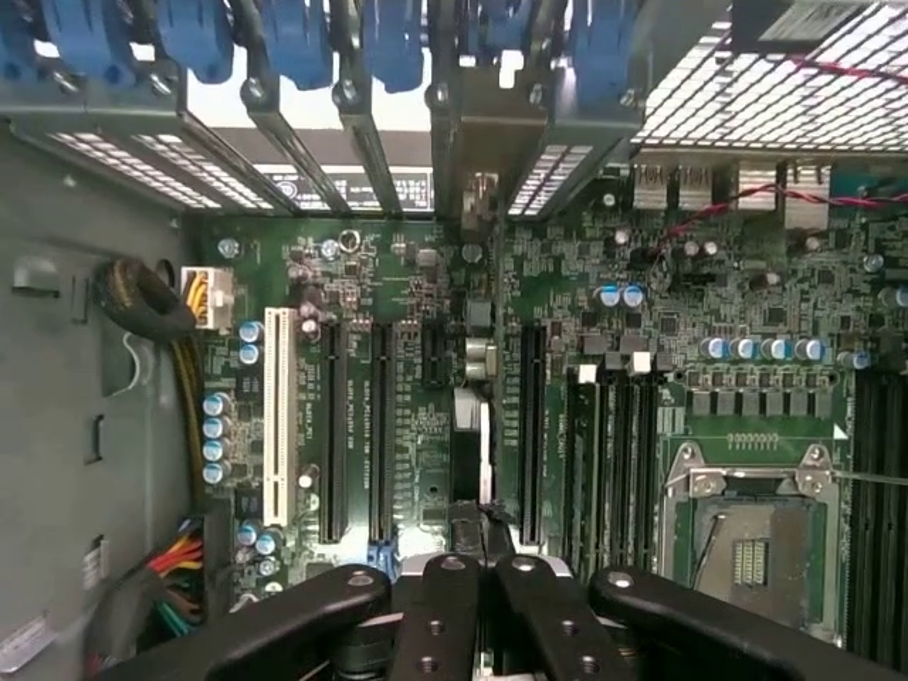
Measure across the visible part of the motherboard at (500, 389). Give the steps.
Real span ≈ 27.8 cm
Endpoints: (206, 369), (867, 414)
Span in pixels = √((867 − 206)² + (414 − 369)²) = 663 px
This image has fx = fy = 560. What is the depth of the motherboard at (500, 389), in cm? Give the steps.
Depth = focal length × real span / span in pixels = 560 × 27.8 / 663 = 23.5 cm
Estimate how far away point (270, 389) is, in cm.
22.0
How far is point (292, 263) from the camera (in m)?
0.230
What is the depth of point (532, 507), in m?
0.231
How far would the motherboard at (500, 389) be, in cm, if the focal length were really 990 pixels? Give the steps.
Depth = focal length × real span / span in pixels = 990 × 27.8 / 663 = 41.5 cm
